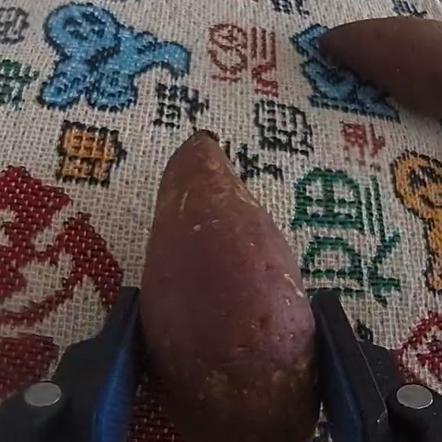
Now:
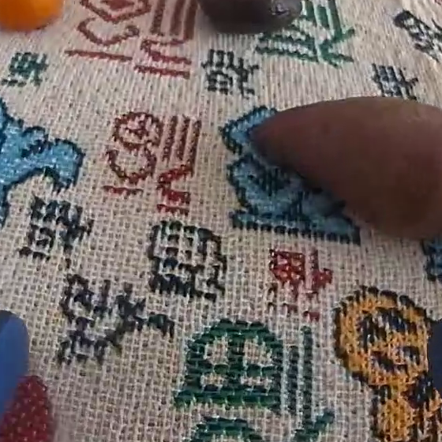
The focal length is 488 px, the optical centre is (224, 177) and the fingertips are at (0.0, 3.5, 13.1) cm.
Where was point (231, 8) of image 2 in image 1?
out of view
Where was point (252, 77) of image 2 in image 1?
[305, 3]
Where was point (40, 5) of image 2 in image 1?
out of view
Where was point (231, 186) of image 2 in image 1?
[305, 78]
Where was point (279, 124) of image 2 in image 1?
[338, 34]
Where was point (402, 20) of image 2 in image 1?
out of view
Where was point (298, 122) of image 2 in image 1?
[355, 33]
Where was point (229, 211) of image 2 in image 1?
[307, 95]
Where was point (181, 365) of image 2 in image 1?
[292, 200]
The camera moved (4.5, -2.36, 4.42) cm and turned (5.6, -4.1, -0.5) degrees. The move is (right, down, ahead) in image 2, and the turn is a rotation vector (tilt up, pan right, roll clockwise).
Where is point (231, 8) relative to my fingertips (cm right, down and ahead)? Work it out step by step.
In image 1: out of view, so can't triangulate
Estimated depth ≈ 18.0 cm
Right of the camera ≈ 0.3 cm
Down from the camera ≈ -6.5 cm
Offset = (right, down, depth) − fingertips = (0.3, -6.5, 18.0) − (0.0, 3.5, 13.1) = (0.3, -10.0, 4.9) cm
Between the fingers? no
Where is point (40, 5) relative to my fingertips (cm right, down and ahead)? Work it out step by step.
In image 1: out of view, so can't triangulate
Estimated depth ≈ 17.4 cm
Right of the camera ≈ -7.3 cm
Down from the camera ≈ -6.8 cm
Offset = (right, down, depth) − fingertips = (-7.3, -6.8, 17.4) − (0.0, 3.5, 13.1) = (-7.3, -10.3, 4.3) cm
Between the fingers? no
